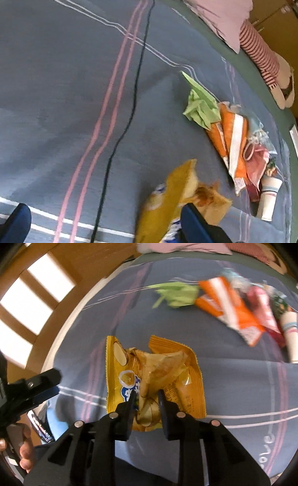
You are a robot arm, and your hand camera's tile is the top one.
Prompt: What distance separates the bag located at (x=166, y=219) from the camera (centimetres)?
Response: Around 16.5 cm.

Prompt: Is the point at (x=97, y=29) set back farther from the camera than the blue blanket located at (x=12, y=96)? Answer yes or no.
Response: Yes.

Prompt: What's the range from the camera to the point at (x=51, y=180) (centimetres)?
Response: Around 15.6 cm.

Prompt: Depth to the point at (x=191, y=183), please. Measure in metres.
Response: Around 0.177 m.

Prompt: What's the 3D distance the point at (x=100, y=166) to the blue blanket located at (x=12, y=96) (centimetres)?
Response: Around 11.2 cm.

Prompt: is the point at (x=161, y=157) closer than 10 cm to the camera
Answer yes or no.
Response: No.

